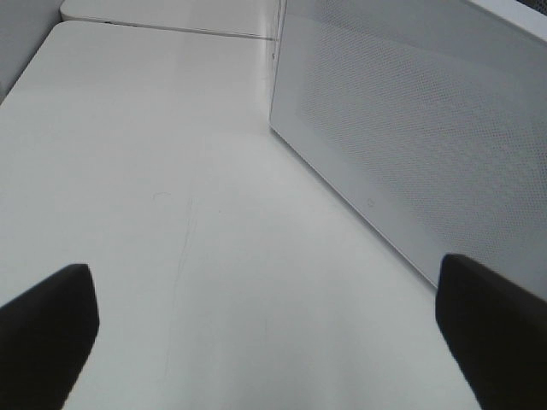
Of the point at (193, 287) and the point at (229, 215), the more remote from the camera is the point at (229, 215).
The distance separating the point at (132, 131) and the point at (229, 215) is roughly 7.0 in.
The range from the camera to the point at (252, 202) is 18.5 in.
Between the point at (161, 103) and the point at (443, 34), the object deeper in the scene is the point at (161, 103).
